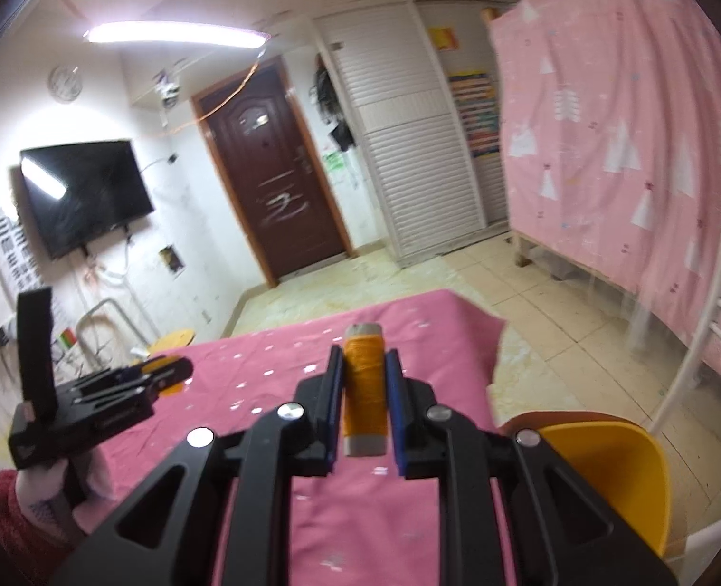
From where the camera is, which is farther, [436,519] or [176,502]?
[436,519]

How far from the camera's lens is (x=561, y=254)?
1.186 meters

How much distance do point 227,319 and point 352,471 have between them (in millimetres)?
2390

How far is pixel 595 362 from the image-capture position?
0.877 meters

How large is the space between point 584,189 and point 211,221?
279.6cm

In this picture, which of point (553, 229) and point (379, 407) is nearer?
point (379, 407)

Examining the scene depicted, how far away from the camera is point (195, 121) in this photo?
1.985 meters

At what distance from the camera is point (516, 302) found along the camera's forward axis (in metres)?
1.402

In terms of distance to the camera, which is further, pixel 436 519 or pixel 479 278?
pixel 479 278

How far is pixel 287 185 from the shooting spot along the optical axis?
247.4cm

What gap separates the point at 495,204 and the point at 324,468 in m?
2.416

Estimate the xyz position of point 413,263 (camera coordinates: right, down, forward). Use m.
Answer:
(0.403, -0.224, 2.199)

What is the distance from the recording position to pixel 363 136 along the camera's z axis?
175.3cm

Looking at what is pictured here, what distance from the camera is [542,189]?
3.880 ft

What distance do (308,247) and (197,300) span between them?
3.855 feet

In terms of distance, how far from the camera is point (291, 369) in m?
0.320

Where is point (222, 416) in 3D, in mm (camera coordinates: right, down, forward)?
(-152, 137, 278)
